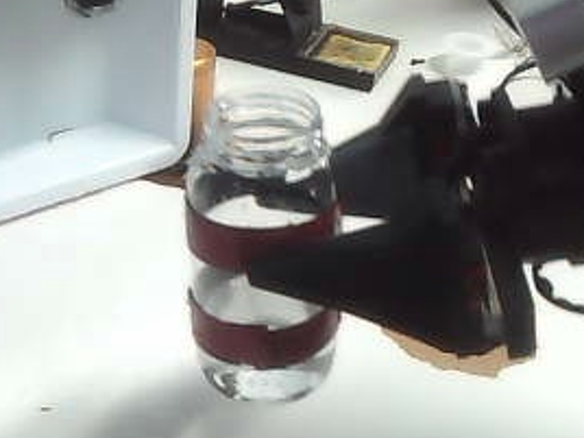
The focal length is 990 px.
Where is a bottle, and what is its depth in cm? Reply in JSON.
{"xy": [260, 192], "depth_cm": 36.4}
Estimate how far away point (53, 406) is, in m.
0.51
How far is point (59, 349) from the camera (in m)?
0.54
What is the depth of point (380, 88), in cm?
80.4
